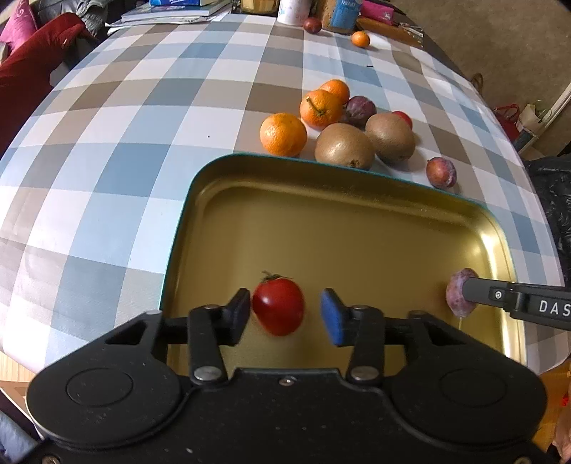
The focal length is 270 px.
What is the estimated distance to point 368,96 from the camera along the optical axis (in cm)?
33.1

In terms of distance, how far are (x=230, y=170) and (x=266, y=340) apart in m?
0.131

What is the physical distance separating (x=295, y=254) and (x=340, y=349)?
0.079 metres

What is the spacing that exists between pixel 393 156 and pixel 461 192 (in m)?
0.115

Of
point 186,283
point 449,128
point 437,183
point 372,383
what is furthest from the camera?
point 449,128

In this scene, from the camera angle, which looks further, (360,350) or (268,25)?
(268,25)

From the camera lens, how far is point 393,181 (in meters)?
0.213

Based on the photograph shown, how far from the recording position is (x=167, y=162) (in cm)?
22.4

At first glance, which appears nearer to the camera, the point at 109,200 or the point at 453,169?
the point at 109,200

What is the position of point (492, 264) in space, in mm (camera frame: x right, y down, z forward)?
(224, 34, 227)

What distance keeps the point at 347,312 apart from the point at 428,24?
1900mm

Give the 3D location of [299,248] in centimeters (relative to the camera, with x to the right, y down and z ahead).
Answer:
(0.9, 1.2, 20.5)

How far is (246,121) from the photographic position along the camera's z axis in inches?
10.36

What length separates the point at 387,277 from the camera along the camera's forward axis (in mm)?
206

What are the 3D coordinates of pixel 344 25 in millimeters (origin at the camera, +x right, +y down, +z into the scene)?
(119, -436, 427)

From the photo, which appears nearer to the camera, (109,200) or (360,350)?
(360,350)

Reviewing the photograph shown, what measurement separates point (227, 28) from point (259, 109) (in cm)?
28.3

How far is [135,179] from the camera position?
210 millimetres

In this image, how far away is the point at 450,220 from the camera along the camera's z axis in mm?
245

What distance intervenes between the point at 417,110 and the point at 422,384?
403 millimetres

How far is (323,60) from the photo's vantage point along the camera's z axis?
36.4cm

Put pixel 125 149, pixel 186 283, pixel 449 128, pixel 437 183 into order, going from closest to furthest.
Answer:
pixel 186 283
pixel 125 149
pixel 437 183
pixel 449 128

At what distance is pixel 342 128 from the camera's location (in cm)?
21.4
